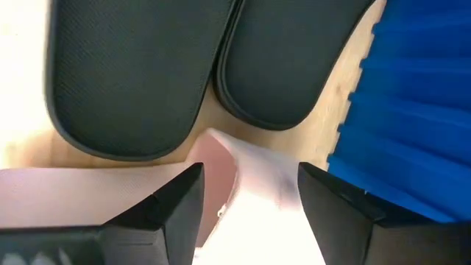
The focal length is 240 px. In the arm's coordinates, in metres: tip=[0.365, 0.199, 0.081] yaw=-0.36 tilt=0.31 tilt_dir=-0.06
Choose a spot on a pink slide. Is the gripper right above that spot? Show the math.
Pink slide: at (250, 177)
Going straight down, the gripper lands at: (257, 171)
Gap right in the picture ≈ -0.004 m
Gap up in the picture ≈ -0.001 m
Picture right, in the arm's axes = (cos(yaw), sin(yaw)) = (cos(-0.36), sin(-0.36)) = (0.936, -0.352)
Picture up, in the arm's axes = (-sin(yaw), cos(yaw)) = (0.352, 0.936)
Move = gap right · picture right + gap up · picture up = -0.004 · (0.936, -0.352) + (-0.001) · (0.352, 0.936) = (-0.004, 0.000) m
Goal = tip + move = (0.365, 0.199) + (-0.004, 0.000) = (0.361, 0.199) m
Length of the move = √((-0.004)² + 0.000²) = 0.004 m
Lined up (within 0.02 m)? 0.004 < 0.02, so yes
